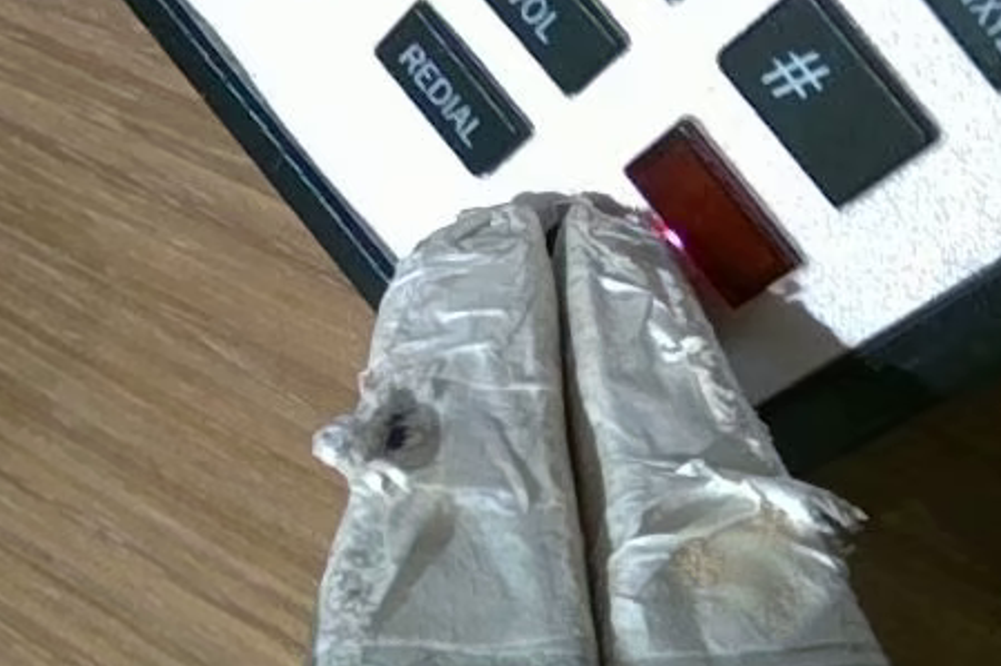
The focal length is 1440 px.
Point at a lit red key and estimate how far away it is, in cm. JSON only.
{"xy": [710, 214], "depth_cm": 11.2}
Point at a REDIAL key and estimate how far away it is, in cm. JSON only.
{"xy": [455, 87], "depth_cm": 11.9}
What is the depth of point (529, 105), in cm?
11.6
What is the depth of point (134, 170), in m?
0.183
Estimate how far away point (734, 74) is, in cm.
10.5
